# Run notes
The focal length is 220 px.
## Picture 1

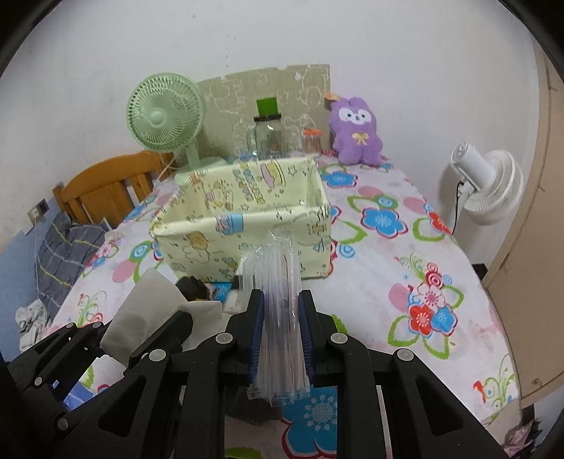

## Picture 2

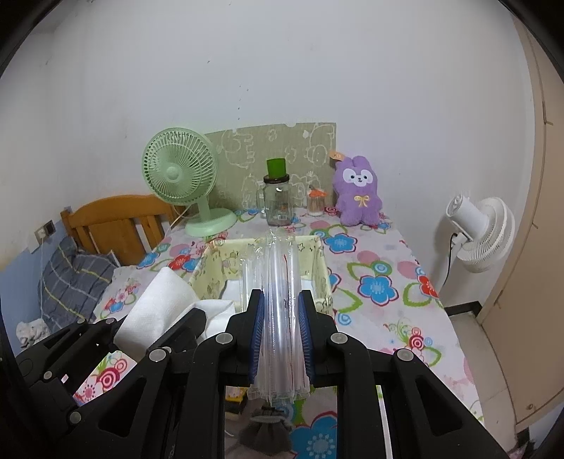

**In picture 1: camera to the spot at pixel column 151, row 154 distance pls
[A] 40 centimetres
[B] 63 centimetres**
[B] 63 centimetres

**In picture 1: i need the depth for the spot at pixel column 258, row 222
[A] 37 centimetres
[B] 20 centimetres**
[B] 20 centimetres

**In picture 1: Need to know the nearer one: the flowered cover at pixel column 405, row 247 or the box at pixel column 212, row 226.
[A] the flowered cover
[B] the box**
[B] the box

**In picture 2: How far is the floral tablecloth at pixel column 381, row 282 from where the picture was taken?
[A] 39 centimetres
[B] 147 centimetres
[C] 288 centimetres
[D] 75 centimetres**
[A] 39 centimetres

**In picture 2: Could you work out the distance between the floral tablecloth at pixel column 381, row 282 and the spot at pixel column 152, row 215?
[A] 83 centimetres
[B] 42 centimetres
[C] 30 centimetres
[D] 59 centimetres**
[A] 83 centimetres

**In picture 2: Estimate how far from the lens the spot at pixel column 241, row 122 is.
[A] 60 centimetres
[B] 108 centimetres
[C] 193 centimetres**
[A] 60 centimetres

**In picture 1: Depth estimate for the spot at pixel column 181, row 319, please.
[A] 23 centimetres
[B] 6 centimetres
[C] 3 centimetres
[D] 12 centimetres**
[D] 12 centimetres

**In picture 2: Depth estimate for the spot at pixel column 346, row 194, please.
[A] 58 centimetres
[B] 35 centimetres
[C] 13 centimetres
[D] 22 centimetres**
[A] 58 centimetres

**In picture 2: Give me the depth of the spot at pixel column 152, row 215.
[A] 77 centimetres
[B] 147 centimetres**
[A] 77 centimetres

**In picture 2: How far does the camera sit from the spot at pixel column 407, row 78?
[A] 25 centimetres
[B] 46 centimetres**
[B] 46 centimetres

